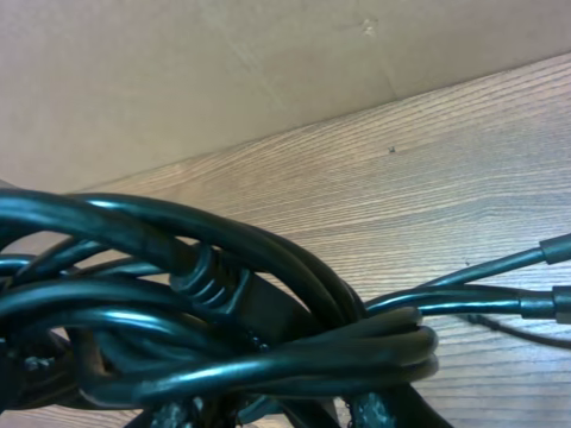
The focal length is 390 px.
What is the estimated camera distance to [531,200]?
14.04 inches

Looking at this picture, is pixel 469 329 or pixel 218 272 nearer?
pixel 218 272

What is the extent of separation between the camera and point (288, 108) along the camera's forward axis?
523 millimetres

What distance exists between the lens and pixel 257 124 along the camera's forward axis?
1.835ft

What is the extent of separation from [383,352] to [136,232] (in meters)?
0.049

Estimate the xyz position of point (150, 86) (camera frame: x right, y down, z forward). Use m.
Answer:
(-0.177, -0.168, 0.511)

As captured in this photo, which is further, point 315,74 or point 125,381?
point 315,74

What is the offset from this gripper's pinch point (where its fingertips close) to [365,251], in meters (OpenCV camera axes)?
(0.086, 0.007, 0.332)

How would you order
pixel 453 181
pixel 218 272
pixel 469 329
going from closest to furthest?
pixel 218 272
pixel 469 329
pixel 453 181

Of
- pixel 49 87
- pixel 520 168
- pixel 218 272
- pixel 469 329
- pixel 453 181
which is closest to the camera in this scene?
pixel 218 272

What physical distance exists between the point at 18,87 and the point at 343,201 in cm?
47.3

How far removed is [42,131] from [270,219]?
1.374 ft

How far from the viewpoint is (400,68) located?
1.441ft

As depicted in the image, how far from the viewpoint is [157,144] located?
636 mm

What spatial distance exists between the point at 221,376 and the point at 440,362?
334 millimetres

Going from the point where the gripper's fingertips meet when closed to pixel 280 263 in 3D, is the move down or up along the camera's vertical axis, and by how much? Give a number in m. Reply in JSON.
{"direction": "up", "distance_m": 0.024}

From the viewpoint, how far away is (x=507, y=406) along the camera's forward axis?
30.8 centimetres

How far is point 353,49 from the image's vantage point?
16.64 inches

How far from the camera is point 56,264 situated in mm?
78

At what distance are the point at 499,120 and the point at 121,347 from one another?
43.5 centimetres

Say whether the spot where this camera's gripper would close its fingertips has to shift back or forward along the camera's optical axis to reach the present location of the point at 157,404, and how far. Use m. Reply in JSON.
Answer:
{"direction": "back", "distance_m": 0.022}

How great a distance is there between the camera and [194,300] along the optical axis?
0.073 meters

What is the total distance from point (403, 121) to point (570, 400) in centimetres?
32.1

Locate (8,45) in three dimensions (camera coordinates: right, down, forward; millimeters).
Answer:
(-334, -204, 473)

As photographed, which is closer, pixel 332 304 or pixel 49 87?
pixel 332 304

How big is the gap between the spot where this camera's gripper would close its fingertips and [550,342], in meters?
0.311

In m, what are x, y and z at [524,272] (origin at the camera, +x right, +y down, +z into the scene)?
(0.214, 0.053, 0.337)
